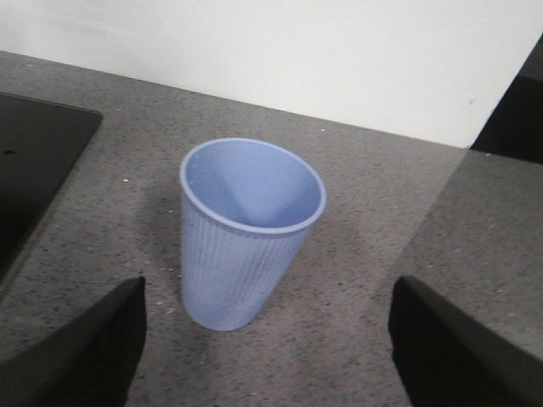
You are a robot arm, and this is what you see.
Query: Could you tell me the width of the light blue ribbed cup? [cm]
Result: around 7.1 centimeters
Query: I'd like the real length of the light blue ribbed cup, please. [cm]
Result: around 11.4 centimeters
